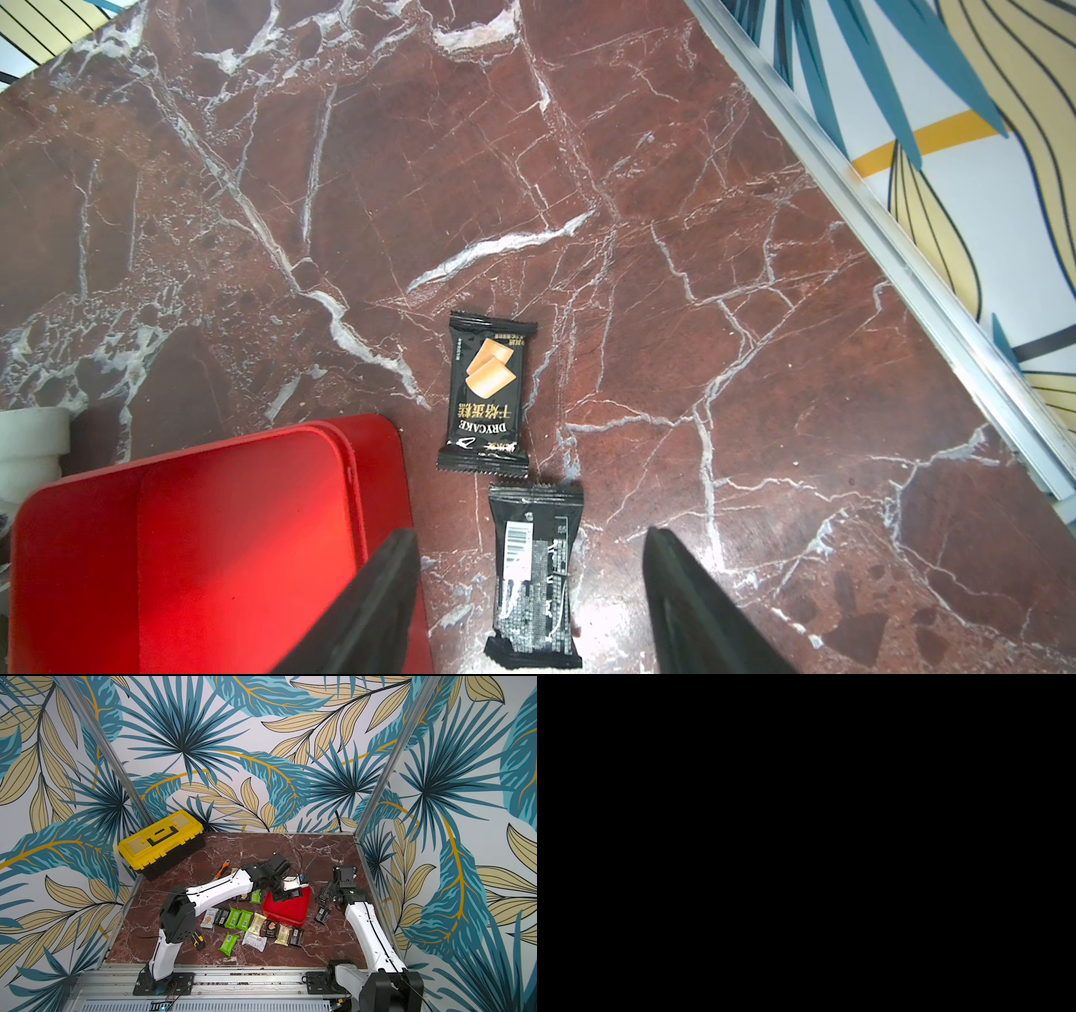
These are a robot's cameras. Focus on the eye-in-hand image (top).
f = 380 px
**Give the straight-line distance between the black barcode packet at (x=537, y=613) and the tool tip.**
14.1 cm

